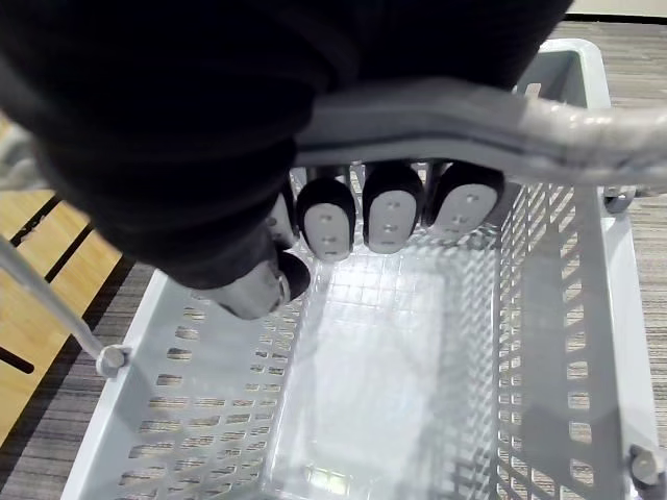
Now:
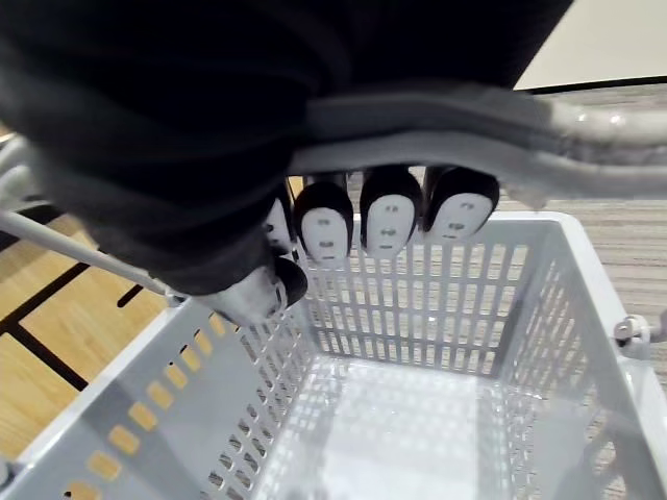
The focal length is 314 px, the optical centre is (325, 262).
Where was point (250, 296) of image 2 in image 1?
on the gripper
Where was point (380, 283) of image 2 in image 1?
hidden
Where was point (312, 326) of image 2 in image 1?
hidden
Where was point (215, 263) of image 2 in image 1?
on the gripper
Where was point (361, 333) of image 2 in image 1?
hidden
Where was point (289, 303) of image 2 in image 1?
on the gripper
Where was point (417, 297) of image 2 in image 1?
hidden
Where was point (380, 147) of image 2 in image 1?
on the gripper
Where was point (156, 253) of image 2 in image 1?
on the gripper
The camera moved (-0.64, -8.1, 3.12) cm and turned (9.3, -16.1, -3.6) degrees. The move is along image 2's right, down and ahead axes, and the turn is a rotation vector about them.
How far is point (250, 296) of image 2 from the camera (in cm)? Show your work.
In image 1: it moves with the camera, so can't triangulate
Depth ≈ 8.8 cm
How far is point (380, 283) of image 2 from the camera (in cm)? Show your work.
In image 1: hidden, so can't triangulate
Depth ≈ 31.4 cm
